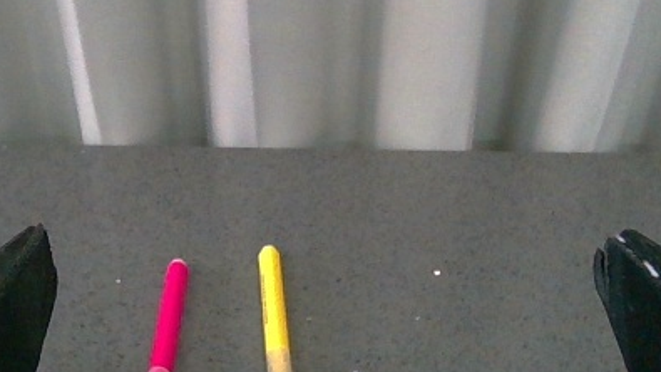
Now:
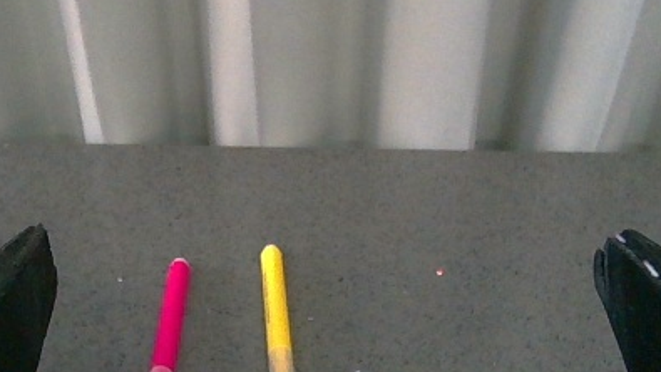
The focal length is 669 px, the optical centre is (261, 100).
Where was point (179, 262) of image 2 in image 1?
[178, 263]
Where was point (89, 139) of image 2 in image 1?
[87, 141]
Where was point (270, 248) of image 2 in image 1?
[268, 249]
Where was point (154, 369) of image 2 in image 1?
[152, 370]
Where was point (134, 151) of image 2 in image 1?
[132, 152]
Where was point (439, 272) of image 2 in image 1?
[436, 272]
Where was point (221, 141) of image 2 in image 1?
[219, 142]
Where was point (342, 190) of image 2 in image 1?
[340, 191]
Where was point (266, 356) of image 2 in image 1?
[264, 356]
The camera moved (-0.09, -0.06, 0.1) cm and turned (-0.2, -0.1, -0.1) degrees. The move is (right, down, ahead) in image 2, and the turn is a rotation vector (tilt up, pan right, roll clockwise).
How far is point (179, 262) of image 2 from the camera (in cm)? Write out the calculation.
Same point in image 1: (178, 263)
Lens distortion: small
Corrected for the turn = (178, 263) rotated by (0.2, 0.1, 0.1) degrees = (179, 260)
Parallax in y = 260 − 262 = -2 px, too small to triangulate
Depth by eye ≈ 49.3 cm
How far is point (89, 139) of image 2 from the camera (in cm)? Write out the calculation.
Same point in image 1: (87, 141)
Lens distortion: small
Corrected for the turn = (87, 141) rotated by (0.2, 0.1, 0.1) degrees = (88, 138)
Parallax in x = 88 − 89 = -1 px, too small to triangulate
Depth by eye ≈ 67.3 cm
